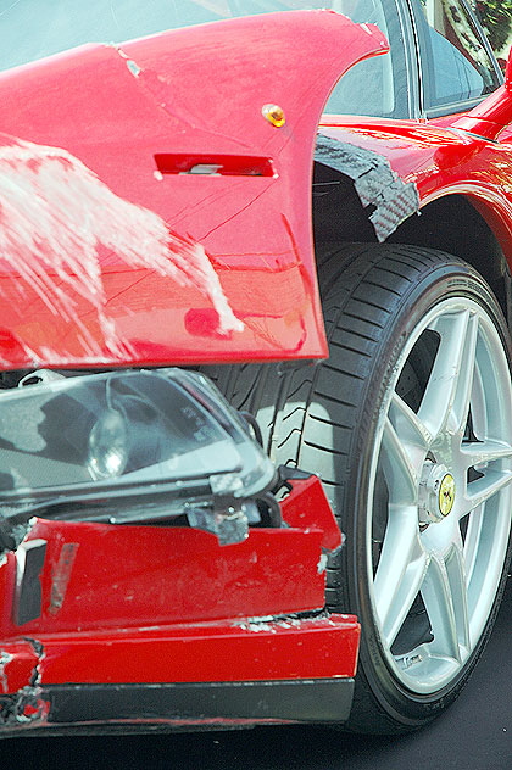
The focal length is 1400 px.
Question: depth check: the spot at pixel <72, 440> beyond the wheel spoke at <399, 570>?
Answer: no

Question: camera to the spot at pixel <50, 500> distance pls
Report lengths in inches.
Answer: 60.6 inches

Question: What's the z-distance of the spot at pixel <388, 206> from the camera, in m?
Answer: 1.809 metres

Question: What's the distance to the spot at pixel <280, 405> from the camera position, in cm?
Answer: 181.4 centimetres

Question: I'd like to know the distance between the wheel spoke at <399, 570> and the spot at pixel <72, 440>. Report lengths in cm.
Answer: 61.2 centimetres

